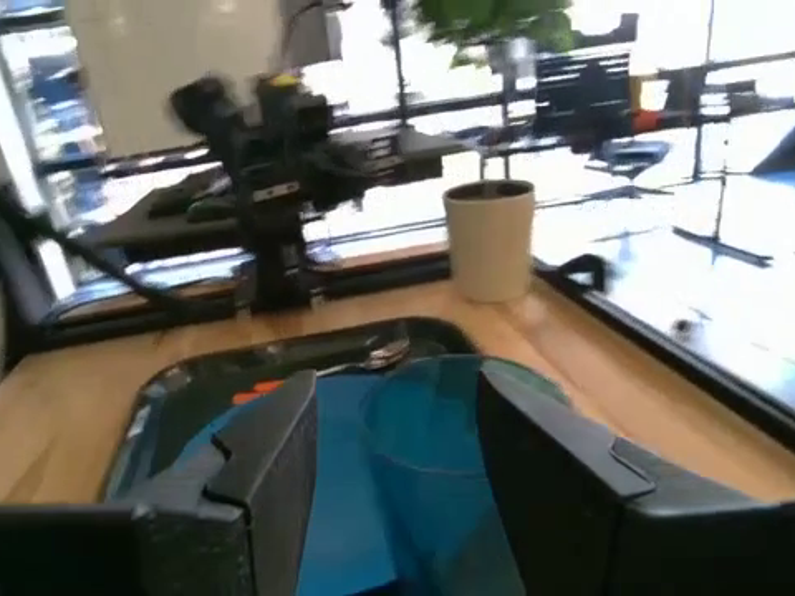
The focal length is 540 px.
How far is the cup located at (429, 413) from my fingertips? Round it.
Something like 16 centimeters.
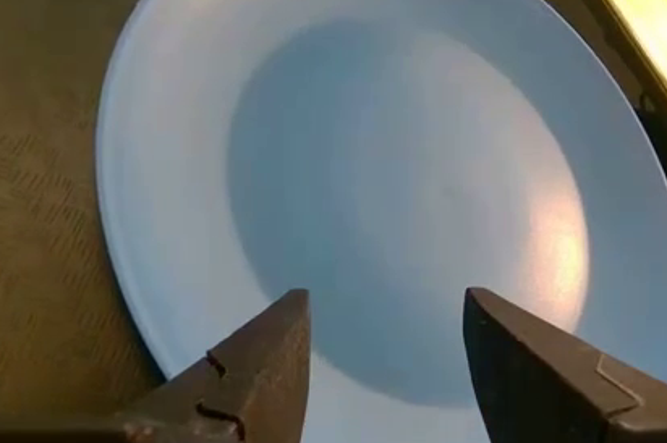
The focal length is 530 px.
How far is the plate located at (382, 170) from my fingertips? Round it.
Something like 10 centimeters.
